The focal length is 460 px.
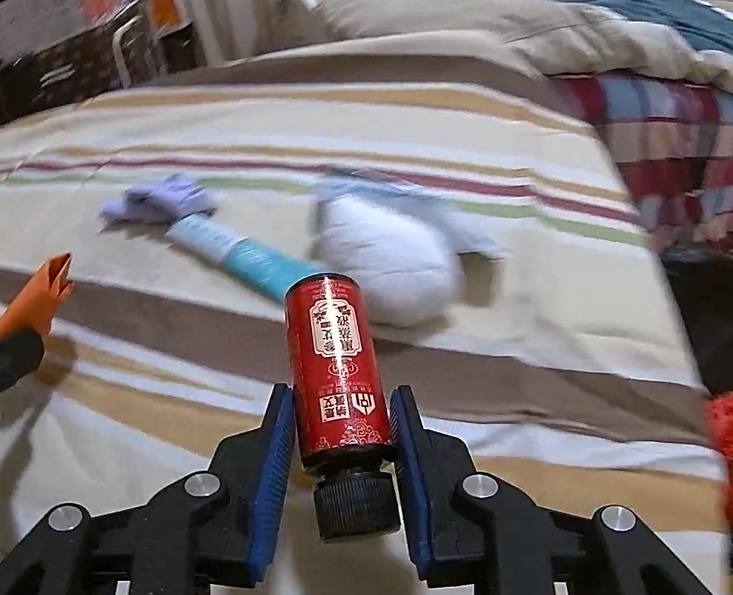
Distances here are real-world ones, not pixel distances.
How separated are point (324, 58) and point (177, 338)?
283mm

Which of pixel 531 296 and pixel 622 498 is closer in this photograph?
pixel 622 498

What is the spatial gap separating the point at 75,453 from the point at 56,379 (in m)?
0.04

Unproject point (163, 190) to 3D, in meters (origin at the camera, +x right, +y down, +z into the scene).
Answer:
(-0.113, -0.060, 0.232)

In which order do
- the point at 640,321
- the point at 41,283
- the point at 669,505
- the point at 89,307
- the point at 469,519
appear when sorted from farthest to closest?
the point at 89,307
the point at 640,321
the point at 41,283
the point at 669,505
the point at 469,519

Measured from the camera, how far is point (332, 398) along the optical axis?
105mm

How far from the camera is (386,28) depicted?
45.9 cm

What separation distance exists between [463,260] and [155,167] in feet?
0.74

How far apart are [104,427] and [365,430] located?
0.380 feet

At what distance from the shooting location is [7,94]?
61.6cm

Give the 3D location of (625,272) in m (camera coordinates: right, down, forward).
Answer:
(0.126, -0.012, 0.197)

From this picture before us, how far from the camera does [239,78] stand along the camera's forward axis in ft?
1.21

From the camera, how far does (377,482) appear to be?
0.324 ft

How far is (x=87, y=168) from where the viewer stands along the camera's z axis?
0.989 feet

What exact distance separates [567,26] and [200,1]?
168.8cm

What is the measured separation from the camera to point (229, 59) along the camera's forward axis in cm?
172.7

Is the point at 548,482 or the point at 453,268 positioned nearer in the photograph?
the point at 548,482

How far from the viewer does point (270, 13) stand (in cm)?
164.8

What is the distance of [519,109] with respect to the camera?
31.6 centimetres

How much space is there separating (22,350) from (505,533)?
0.17 m

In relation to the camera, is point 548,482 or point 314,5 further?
point 314,5

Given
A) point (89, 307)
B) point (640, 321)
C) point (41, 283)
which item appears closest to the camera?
point (41, 283)

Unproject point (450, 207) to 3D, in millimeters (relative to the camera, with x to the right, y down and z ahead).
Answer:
(45, -48, 236)
